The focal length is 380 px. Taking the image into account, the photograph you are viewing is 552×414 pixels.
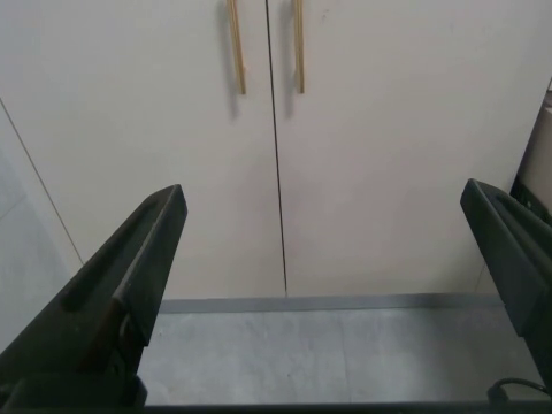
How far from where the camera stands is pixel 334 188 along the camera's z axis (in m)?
0.636

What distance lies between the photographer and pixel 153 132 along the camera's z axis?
1.934 ft

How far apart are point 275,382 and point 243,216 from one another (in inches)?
13.94

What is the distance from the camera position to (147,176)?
0.636 metres

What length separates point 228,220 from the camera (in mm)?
684

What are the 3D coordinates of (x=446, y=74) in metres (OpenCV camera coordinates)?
(0.240, -0.187, 0.516)

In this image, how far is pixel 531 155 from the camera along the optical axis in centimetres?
58.9

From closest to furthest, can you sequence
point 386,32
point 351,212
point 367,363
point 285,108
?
point 386,32
point 285,108
point 351,212
point 367,363

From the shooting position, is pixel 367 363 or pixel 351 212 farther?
pixel 367 363

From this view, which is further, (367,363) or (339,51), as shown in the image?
(367,363)

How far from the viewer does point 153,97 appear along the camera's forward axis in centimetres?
55.7

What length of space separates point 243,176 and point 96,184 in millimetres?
249

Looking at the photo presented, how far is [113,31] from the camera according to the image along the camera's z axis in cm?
50.7

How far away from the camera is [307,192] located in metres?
0.643

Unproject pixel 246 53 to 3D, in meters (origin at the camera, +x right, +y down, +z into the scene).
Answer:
(-0.039, -0.208, 0.514)

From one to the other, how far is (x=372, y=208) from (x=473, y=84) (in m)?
0.251

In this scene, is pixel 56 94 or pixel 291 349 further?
pixel 291 349

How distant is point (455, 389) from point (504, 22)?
65.4 centimetres

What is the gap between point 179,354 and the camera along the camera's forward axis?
823 mm

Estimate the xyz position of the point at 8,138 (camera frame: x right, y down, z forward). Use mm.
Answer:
(-417, -107, 609)

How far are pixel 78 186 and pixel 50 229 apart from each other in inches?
4.70

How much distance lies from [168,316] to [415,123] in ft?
2.277

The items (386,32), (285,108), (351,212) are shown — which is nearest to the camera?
(386,32)
